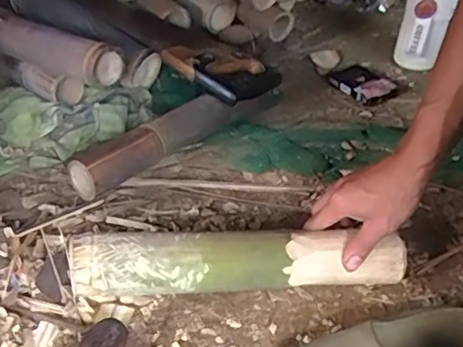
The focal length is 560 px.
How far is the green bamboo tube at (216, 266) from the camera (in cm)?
62.0
